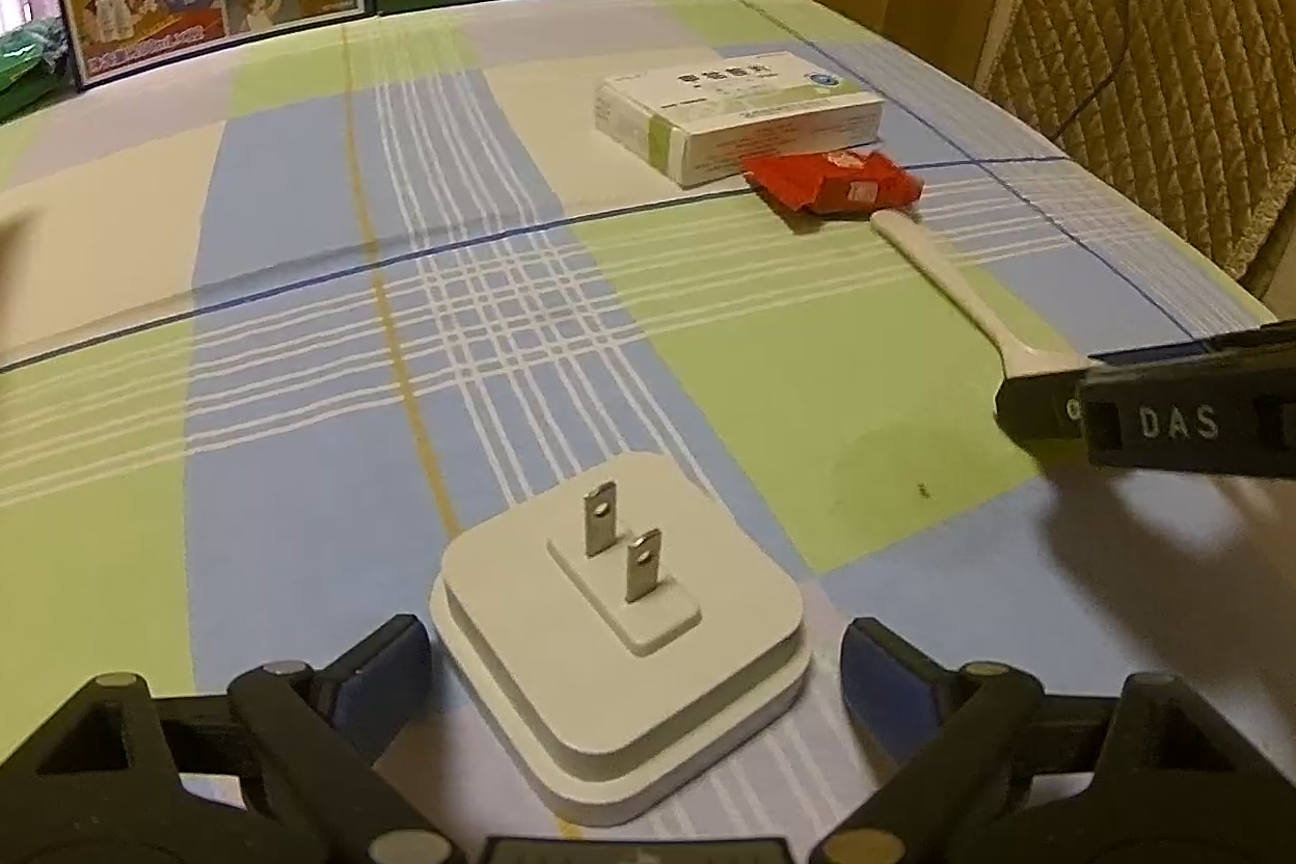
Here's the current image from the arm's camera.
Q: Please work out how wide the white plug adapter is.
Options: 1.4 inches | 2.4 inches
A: 2.4 inches
